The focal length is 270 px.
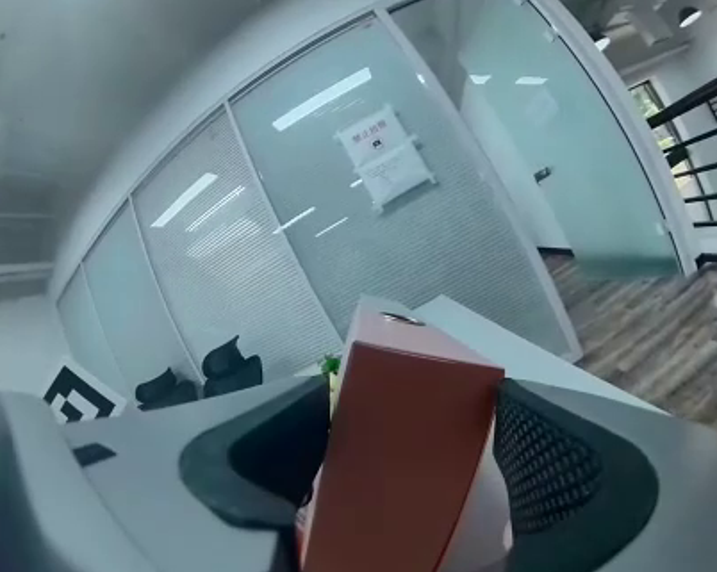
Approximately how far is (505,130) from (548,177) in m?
0.560

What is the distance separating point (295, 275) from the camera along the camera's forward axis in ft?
4.933

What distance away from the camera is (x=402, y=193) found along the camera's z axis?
50.54 inches

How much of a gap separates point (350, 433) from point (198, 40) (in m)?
2.608

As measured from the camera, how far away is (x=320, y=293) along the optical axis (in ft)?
4.885

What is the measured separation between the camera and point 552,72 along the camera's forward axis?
43.18 inches

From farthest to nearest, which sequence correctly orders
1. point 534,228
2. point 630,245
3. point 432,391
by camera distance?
point 534,228 > point 630,245 > point 432,391

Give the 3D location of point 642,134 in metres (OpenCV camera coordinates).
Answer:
(1.550, -0.804, 0.830)

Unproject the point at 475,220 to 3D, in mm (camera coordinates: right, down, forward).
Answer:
(582, -326, 1234)

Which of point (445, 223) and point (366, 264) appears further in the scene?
point (366, 264)

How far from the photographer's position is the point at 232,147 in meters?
1.496

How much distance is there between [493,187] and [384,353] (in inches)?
53.68

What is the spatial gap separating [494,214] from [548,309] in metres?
0.587

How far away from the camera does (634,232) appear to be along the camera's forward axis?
3.882 feet

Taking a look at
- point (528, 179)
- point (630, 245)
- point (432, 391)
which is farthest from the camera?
point (528, 179)

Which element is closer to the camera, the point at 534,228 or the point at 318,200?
the point at 318,200

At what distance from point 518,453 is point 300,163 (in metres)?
1.565

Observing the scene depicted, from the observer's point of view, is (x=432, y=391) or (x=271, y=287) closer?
(x=432, y=391)

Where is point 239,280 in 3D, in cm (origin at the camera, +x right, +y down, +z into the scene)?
(-71.4, -2.1, 160.8)

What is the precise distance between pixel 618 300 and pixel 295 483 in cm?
208.0

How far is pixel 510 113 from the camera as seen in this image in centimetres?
163.6

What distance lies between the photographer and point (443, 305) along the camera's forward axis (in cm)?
92.7

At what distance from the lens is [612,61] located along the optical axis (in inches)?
92.44
